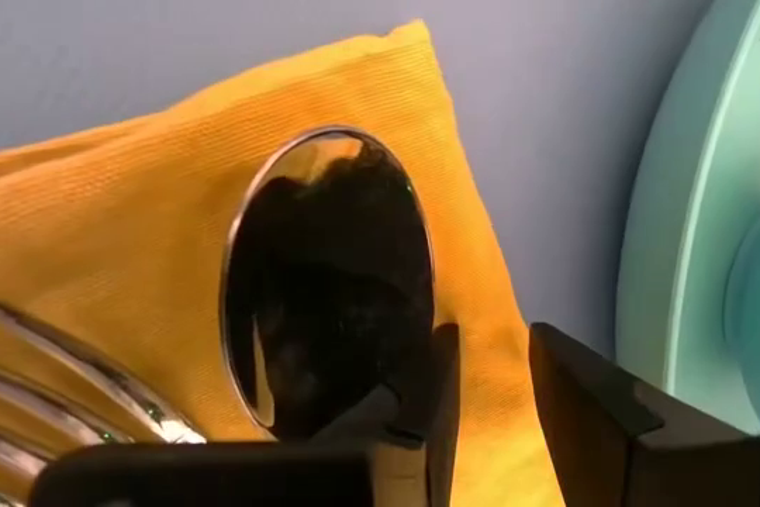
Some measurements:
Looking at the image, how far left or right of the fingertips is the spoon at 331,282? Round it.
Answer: Left: 3 cm
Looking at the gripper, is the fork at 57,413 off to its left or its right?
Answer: Left
